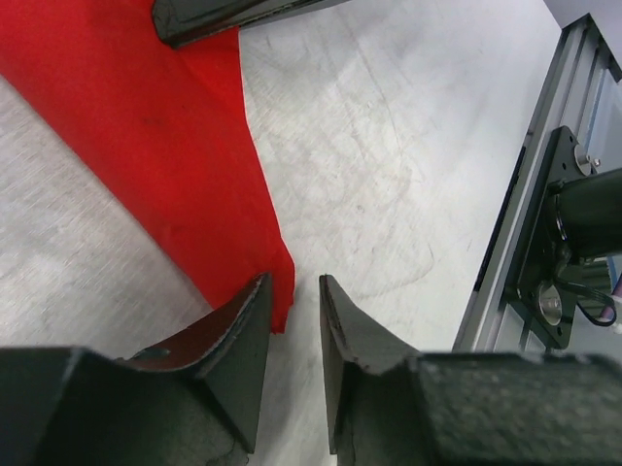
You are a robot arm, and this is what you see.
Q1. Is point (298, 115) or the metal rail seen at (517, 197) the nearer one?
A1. Point (298, 115).

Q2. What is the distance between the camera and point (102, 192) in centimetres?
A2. 13.3 centimetres.

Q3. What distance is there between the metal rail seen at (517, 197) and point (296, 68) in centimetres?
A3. 19.5 centimetres.

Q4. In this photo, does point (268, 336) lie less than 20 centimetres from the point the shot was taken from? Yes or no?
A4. Yes.

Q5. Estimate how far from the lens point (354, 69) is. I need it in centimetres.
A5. 21.6 centimetres.

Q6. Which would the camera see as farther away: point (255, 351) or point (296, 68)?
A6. Point (296, 68).

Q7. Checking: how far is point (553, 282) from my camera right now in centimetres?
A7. 26.9 centimetres.

